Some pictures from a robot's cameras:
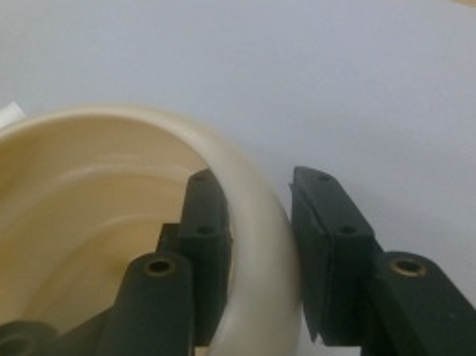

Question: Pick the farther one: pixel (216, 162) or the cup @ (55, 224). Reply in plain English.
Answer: Of pixel (216, 162) and the cup @ (55, 224), the one with the larger depth is the cup @ (55, 224).

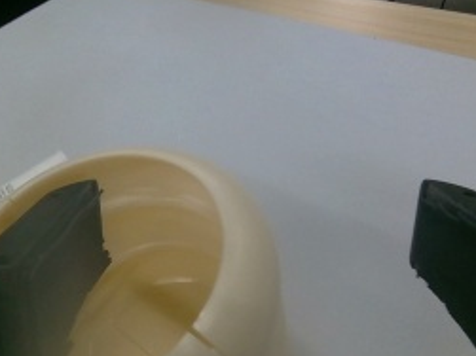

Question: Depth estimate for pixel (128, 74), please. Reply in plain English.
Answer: Seen from the camera, pixel (128, 74) lies at a depth of 35.3cm.

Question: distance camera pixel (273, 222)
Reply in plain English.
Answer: Pixel (273, 222) has a depth from the camera of 23.0cm.

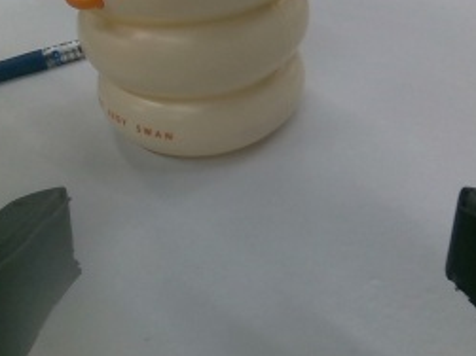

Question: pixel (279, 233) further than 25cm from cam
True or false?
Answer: false

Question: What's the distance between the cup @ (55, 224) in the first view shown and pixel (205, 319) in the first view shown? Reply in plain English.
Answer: A string stretched from the cup @ (55, 224) in the first view shown to pixel (205, 319) in the first view shown would measure 8.1cm.

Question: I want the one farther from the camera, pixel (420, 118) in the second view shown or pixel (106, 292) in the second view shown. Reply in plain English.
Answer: Of the two, pixel (420, 118) in the second view shown and pixel (106, 292) in the second view shown, the farther is pixel (420, 118) in the second view shown.

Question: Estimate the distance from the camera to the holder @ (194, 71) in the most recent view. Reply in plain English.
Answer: The holder @ (194, 71) in the most recent view appears at a camera distance of 15.2cm.

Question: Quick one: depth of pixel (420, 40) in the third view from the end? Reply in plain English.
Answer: The z-distance from the camera to pixel (420, 40) in the third view from the end is 26.2cm.

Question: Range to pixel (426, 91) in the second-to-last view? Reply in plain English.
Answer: Pixel (426, 91) in the second-to-last view appears at a camera distance of 28.7cm.

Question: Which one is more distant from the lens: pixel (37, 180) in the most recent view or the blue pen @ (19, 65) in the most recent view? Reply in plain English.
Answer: Of the pair pixel (37, 180) in the most recent view and the blue pen @ (19, 65) in the most recent view, the one farther out is the blue pen @ (19, 65) in the most recent view.

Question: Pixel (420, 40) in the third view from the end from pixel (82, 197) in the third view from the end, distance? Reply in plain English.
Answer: The distance of pixel (420, 40) in the third view from the end from pixel (82, 197) in the third view from the end is about 23.0cm.

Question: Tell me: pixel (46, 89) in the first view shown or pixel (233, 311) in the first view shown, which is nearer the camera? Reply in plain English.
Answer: Comparing pixel (46, 89) in the first view shown and pixel (233, 311) in the first view shown, the smaller distance from the camera belongs to pixel (233, 311) in the first view shown.

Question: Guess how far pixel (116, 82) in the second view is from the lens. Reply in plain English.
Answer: The camera is separated from pixel (116, 82) in the second view by 34.8cm.

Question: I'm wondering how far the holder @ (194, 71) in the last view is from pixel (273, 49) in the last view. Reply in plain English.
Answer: Pixel (273, 49) in the last view and the holder @ (194, 71) in the last view are 3.4cm apart.

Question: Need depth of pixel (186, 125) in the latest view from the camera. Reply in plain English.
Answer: Pixel (186, 125) in the latest view is at a depth of 16.9cm.

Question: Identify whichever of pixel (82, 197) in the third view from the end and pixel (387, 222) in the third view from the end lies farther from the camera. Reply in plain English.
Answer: Between pixel (387, 222) in the third view from the end and pixel (82, 197) in the third view from the end, the one that lies farther from the camera is pixel (387, 222) in the third view from the end.

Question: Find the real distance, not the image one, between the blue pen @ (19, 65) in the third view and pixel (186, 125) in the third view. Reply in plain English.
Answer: A straight line from the blue pen @ (19, 65) in the third view to pixel (186, 125) in the third view would be 14.6cm long.

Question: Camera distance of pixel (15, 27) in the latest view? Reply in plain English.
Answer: Pixel (15, 27) in the latest view sits 30.4cm from the camera.

